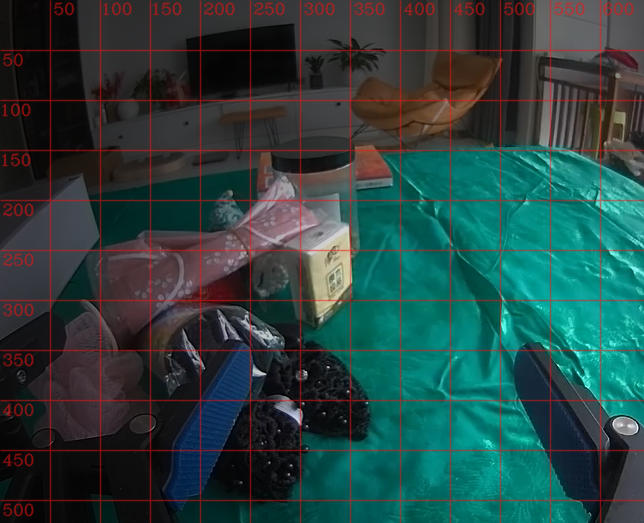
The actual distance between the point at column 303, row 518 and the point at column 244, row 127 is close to 284.0cm.
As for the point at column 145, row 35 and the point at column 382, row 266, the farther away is the point at column 145, row 35.
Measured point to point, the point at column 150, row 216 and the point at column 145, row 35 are 284.2cm apart.
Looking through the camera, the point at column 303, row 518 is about 17.3cm away.
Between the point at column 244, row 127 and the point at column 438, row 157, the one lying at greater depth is the point at column 244, row 127.
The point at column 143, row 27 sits 242.9cm from the camera.
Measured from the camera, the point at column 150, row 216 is 55.1cm away.
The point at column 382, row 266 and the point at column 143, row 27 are 317.2cm apart.
